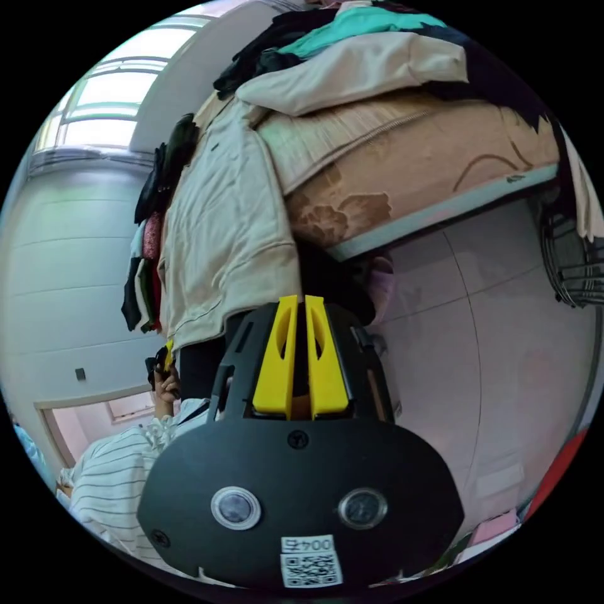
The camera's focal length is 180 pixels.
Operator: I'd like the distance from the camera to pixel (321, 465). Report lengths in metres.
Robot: about 0.039 m
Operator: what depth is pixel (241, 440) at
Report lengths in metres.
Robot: about 0.044 m
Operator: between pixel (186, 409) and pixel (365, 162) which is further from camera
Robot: pixel (186, 409)
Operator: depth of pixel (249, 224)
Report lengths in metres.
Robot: about 0.298 m
